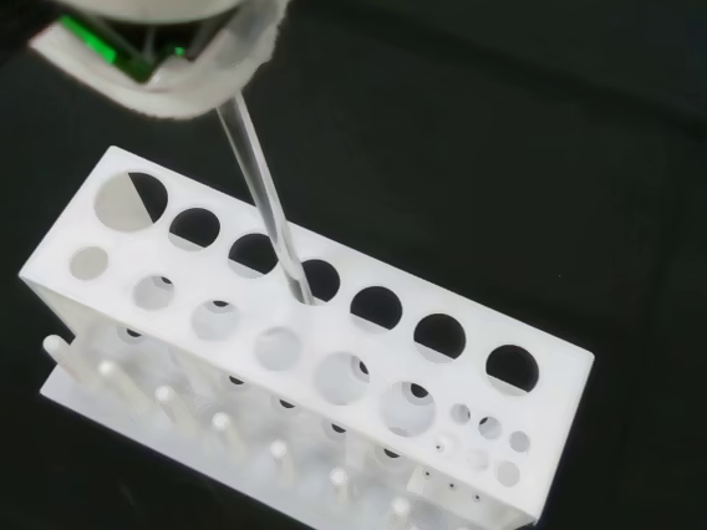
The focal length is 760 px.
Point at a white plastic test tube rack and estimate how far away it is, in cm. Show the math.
Pixel: (435, 390)
Opposite edges: (30, 258), (551, 483)
Size in the image = √((551 - 30)² + (483 - 258)²) = 568 px
True size ≈ 23.0 cm
Distance from the camera = focal length × true size / size in the image = 760 × 23.0 / 568 = 30.8 cm
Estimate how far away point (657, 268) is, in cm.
42.9
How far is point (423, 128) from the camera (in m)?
0.460
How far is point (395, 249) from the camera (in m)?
0.426
